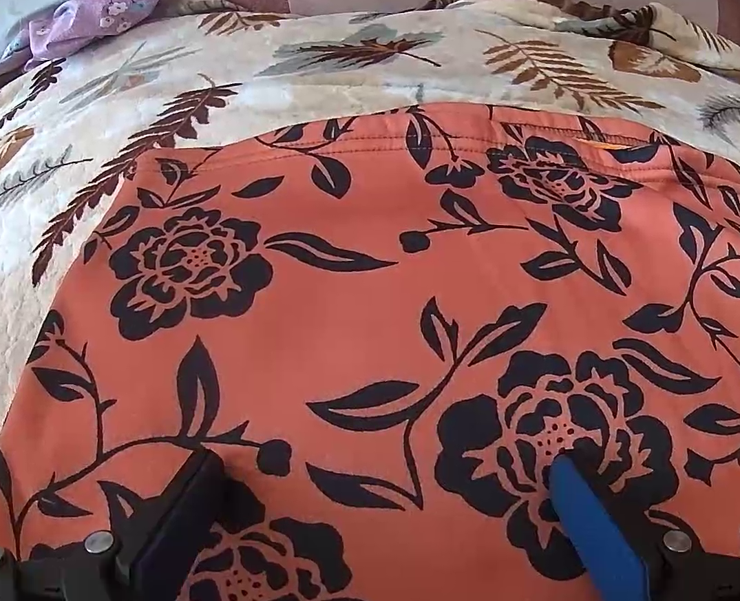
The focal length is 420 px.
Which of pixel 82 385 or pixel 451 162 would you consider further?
pixel 451 162

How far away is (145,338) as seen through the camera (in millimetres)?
138

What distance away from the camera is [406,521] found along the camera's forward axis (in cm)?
10.0

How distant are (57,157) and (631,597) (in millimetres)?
435

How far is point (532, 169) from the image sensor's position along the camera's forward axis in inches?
7.68

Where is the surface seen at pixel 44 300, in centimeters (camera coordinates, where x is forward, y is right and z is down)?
(18.6, -18.2, -0.4)

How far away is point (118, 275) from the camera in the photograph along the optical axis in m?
0.159

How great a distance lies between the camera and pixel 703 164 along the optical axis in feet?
0.600

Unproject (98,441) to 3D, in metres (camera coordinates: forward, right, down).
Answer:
(0.112, -0.089, 0.044)

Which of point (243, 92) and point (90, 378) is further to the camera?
point (243, 92)

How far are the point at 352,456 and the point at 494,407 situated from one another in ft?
0.146

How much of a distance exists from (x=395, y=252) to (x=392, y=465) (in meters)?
0.080

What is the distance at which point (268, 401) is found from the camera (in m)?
0.124

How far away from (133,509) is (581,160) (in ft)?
0.827

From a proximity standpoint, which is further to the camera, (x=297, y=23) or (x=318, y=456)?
(x=297, y=23)

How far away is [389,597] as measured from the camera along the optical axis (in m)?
0.085

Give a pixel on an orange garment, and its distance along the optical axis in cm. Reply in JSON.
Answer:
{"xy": [387, 332], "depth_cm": 13.9}

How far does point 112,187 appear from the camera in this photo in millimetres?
240

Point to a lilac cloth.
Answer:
[104,8]
